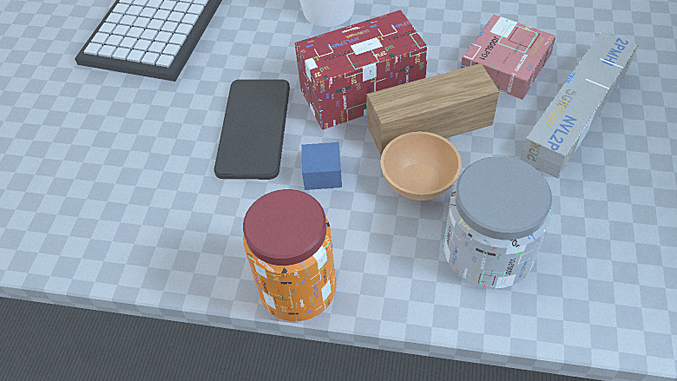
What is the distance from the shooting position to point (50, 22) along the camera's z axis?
869 mm

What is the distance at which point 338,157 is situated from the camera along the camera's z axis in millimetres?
677

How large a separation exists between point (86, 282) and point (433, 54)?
46.5 centimetres

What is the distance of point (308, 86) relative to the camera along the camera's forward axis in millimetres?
726

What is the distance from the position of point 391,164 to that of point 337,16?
0.788ft

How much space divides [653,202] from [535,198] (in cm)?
18.5

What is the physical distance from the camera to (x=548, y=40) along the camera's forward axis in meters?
0.762

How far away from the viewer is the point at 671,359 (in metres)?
0.565

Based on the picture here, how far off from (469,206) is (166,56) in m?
0.433

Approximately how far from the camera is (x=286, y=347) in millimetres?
1413

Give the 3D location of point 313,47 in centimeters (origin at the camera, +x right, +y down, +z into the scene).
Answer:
(-2.6, -15.2, 71.0)

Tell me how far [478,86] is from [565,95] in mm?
94

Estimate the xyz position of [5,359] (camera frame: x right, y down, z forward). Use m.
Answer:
(-0.713, 0.363, 1.429)

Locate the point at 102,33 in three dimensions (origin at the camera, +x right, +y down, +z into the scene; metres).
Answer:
(-0.290, -0.193, 0.826)

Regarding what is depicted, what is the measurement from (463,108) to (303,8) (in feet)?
0.873

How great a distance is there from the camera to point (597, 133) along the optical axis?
0.717 meters

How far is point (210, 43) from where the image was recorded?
2.726 ft

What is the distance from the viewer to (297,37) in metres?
0.830
